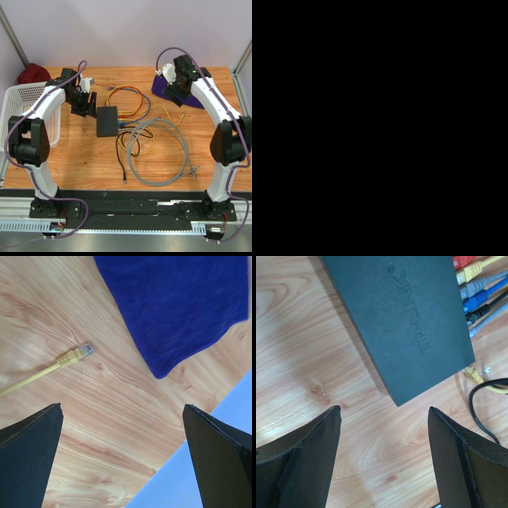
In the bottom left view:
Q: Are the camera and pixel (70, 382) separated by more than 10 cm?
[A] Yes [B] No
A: A
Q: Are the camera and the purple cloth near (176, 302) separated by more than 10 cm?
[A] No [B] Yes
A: B
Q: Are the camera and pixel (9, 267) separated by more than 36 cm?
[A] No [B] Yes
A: A
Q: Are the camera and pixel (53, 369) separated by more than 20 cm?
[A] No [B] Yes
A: B
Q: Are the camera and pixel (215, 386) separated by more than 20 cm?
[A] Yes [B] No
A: A
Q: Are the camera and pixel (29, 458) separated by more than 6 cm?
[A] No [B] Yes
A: B
